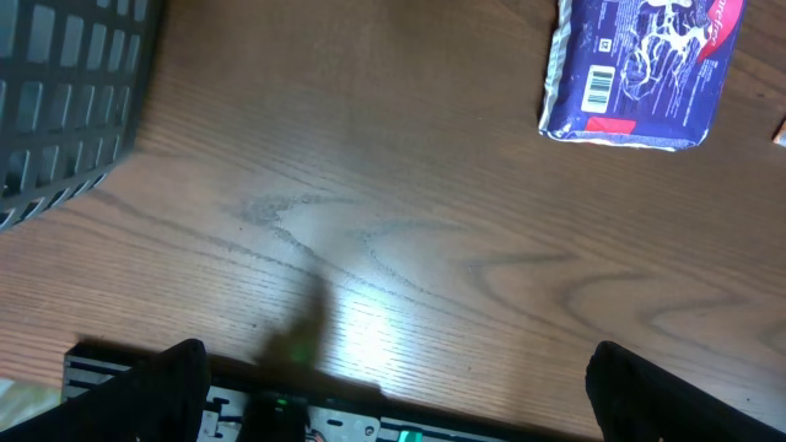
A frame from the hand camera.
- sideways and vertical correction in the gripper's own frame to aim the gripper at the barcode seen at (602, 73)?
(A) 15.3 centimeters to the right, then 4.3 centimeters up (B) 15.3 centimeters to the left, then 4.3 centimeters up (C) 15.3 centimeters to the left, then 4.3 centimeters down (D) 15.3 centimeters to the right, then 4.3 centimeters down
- (A) 15.3 centimeters to the right, then 4.3 centimeters up
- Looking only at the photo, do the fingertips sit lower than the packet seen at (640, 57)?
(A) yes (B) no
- (A) yes
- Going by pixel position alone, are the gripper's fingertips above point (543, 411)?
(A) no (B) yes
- (B) yes
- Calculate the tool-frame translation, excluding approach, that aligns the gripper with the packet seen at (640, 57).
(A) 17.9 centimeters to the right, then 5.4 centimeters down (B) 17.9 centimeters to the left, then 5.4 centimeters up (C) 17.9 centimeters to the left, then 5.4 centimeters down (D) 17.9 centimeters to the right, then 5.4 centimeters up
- (D) 17.9 centimeters to the right, then 5.4 centimeters up
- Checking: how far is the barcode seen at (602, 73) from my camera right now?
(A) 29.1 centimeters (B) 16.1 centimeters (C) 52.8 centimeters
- (A) 29.1 centimeters
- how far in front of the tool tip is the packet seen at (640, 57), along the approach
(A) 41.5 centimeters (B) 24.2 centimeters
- (B) 24.2 centimeters
